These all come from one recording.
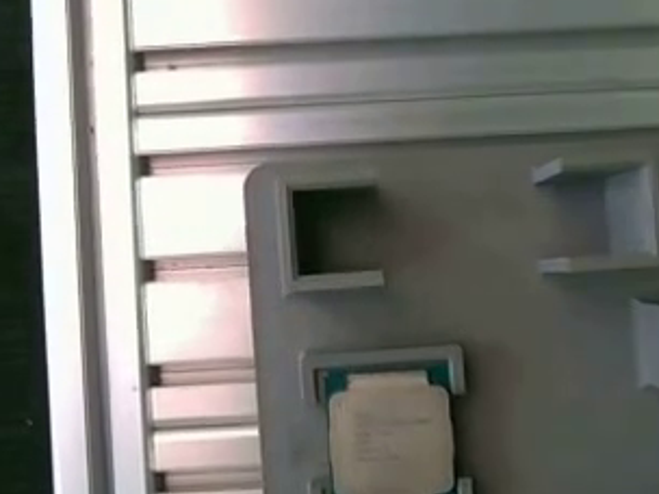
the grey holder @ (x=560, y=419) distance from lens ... 320 mm
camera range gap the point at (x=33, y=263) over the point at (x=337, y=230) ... 856 mm
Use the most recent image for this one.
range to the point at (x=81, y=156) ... 330 mm
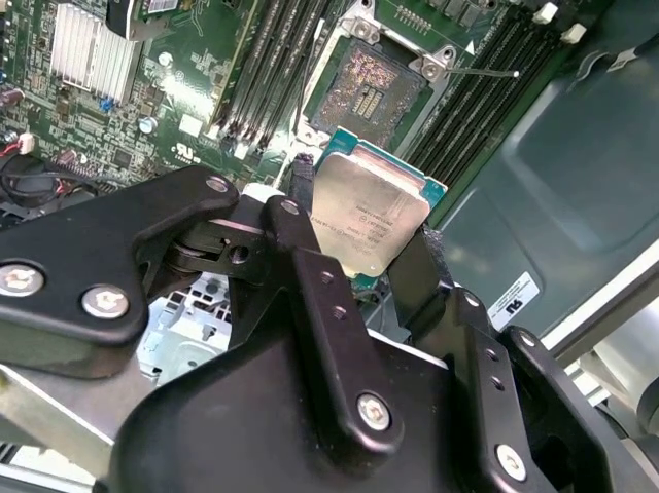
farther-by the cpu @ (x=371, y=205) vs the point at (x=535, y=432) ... 47 mm
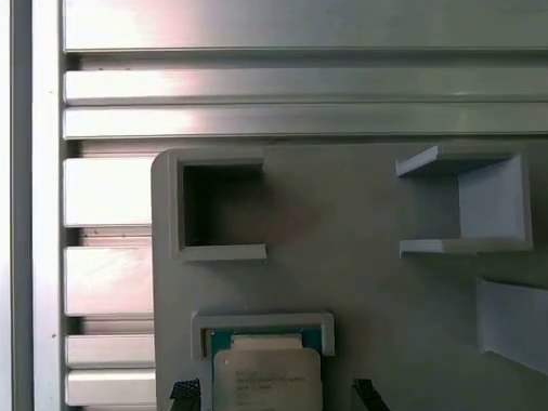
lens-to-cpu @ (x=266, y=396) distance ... 166 mm
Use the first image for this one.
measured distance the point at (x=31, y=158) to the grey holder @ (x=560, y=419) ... 1012 mm
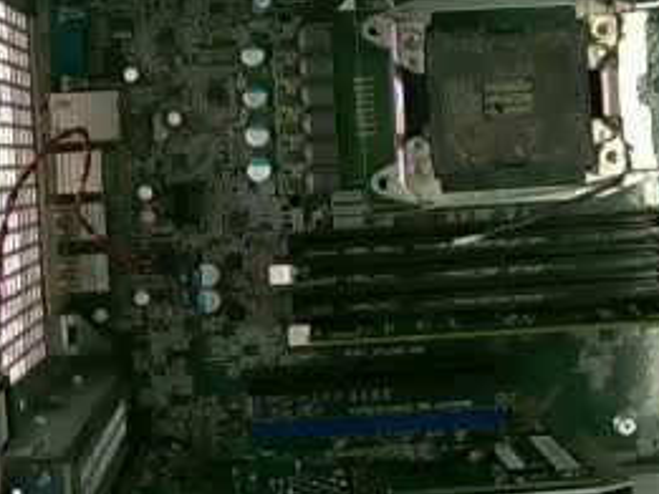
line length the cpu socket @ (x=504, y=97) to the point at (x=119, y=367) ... 167 mm
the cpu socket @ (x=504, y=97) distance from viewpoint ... 361 mm
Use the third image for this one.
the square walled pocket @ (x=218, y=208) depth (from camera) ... 187 mm
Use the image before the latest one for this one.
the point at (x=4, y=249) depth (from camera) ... 184 mm
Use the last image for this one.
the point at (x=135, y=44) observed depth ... 353 mm
